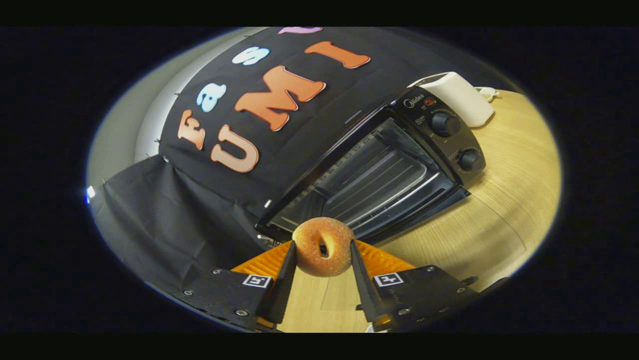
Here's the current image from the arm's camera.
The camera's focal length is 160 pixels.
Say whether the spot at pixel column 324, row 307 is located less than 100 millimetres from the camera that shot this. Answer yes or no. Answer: No
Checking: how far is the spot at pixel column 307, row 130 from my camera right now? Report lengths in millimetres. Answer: 641 millimetres
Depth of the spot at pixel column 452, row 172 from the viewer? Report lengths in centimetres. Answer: 15.3 centimetres
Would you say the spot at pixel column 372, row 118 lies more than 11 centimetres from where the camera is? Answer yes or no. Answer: Yes
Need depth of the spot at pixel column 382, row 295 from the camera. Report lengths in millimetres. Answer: 55 millimetres
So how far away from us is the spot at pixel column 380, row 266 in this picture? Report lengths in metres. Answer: 0.091 metres
